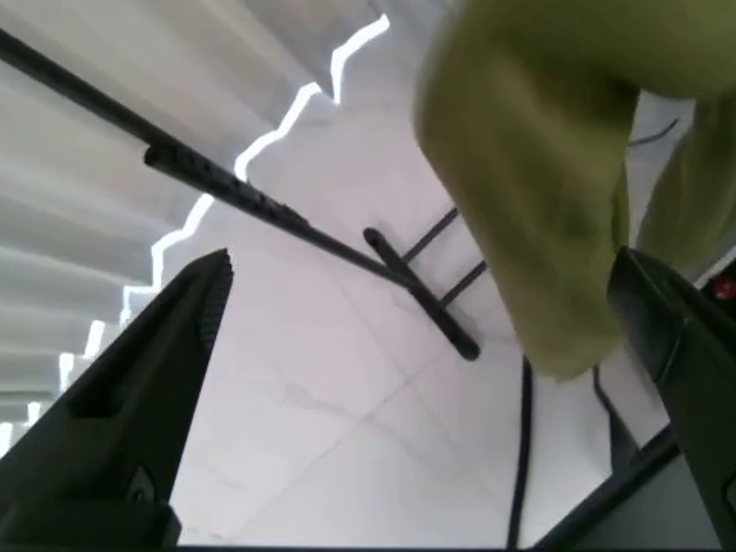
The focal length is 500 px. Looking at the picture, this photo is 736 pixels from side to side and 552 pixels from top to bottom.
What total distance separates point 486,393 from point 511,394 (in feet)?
0.169

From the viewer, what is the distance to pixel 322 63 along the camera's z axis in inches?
53.72

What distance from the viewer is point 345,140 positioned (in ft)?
4.499

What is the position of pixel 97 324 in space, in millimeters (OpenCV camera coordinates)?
(-845, 151, 1567)

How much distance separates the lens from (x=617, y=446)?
2.402 feet

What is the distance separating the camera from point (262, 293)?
1368 mm

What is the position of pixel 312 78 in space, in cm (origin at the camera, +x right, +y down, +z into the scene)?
(-15.4, -54.5, 137.7)

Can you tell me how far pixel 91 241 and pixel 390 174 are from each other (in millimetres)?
850

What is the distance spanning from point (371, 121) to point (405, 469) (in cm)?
88.6

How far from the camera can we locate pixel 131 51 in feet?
3.633

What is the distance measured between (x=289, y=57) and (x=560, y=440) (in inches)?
44.13

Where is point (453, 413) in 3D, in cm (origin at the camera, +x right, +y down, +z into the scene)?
(18.5, 29.8, 107.4)

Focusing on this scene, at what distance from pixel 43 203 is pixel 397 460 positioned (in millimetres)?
1061

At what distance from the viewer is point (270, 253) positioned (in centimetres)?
139.0

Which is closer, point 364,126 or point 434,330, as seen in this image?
point 434,330

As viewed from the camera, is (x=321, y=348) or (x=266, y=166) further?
(x=266, y=166)

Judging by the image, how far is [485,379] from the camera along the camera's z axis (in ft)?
3.484

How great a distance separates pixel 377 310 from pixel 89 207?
2.660 feet

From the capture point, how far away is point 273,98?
1.405m

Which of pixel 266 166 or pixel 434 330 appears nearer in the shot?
pixel 434 330

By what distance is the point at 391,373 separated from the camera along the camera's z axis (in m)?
1.156
